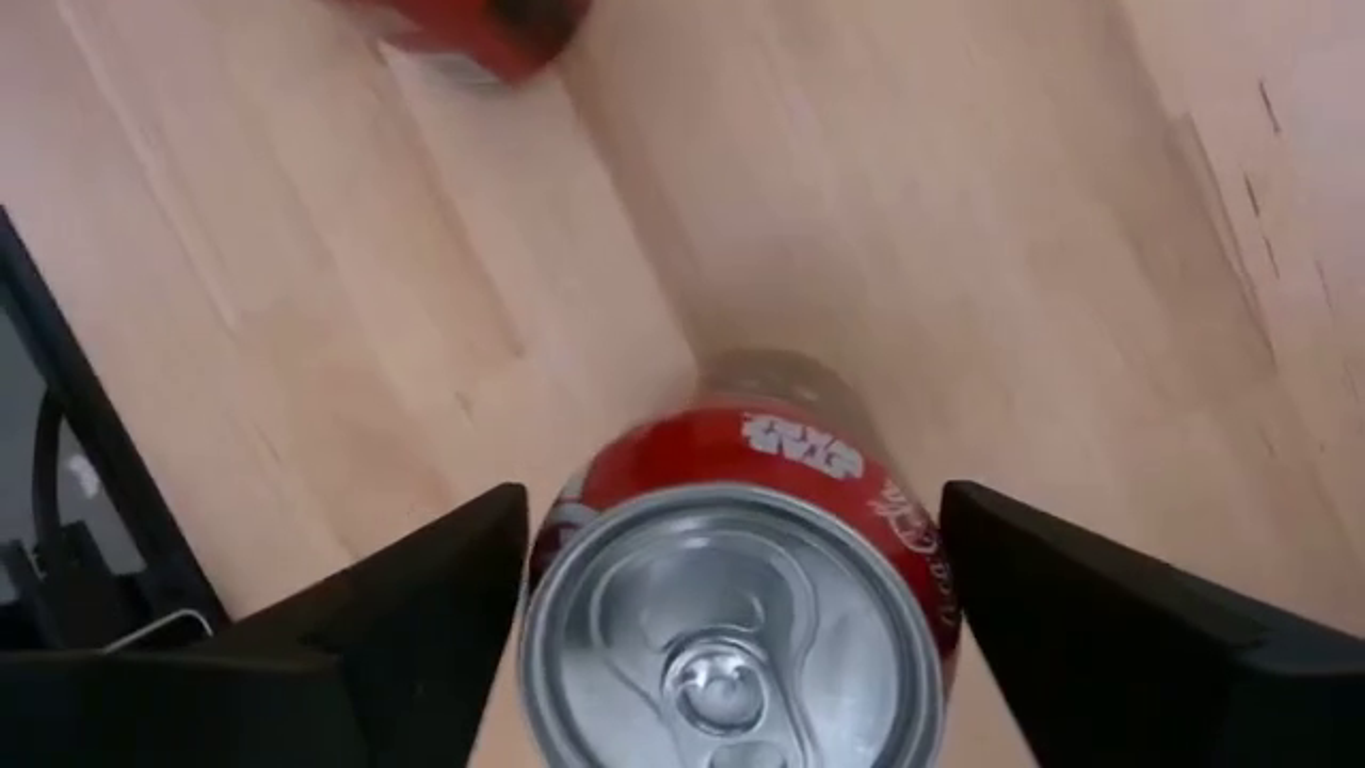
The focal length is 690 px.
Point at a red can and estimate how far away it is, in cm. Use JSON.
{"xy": [734, 577], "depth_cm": 8.3}
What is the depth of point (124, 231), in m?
0.229
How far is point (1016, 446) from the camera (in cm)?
19.3
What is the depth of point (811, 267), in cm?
19.5
